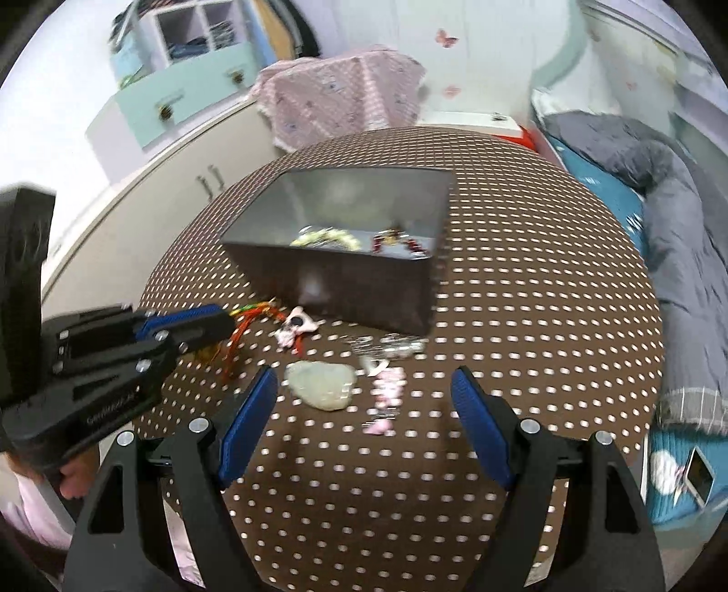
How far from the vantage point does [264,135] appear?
99.5cm

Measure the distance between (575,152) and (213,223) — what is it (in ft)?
4.385

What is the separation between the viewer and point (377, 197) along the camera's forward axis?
21.4 cm

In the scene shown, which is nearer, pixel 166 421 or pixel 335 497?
pixel 335 497

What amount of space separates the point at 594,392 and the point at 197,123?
48.12 inches

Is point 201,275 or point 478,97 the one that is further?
point 478,97

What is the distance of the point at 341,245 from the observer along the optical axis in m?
0.240

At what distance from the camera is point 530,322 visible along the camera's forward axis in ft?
0.543

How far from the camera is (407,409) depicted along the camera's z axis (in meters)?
0.148

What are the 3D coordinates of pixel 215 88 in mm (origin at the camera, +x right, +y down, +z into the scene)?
(-584, -823, 764)

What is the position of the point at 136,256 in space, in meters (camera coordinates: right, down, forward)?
(-0.627, -0.113, 0.583)

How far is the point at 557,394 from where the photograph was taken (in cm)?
13.1

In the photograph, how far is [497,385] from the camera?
14.5cm

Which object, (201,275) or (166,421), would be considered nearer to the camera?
(166,421)

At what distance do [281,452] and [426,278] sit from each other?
129 mm

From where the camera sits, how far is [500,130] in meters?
1.140

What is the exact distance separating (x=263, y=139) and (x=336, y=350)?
1148 mm

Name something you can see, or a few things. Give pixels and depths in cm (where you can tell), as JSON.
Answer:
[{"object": "phone", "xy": [699, 476]}, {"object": "pendant", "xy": [323, 385], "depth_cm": 15.7}, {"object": "red cord", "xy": [237, 337]}]
